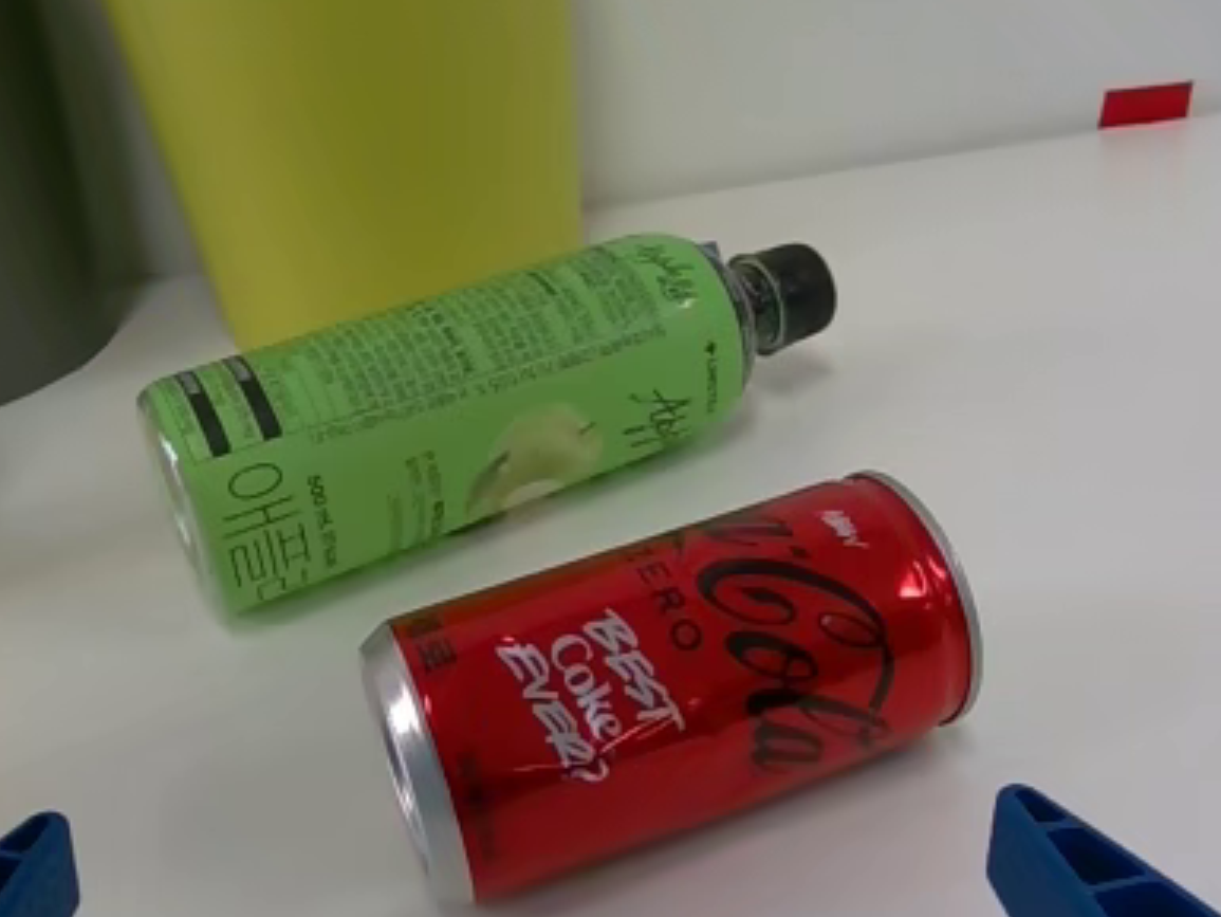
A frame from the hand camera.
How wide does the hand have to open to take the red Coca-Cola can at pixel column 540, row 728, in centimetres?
around 5.0cm

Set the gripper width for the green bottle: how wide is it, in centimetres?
around 6.0cm

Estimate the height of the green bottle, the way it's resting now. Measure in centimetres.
around 6.3cm

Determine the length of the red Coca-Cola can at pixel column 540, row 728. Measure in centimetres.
around 10.6cm

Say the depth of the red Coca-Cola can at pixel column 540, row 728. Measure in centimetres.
around 20.5cm

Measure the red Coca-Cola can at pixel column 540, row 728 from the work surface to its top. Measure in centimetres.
around 5.4cm

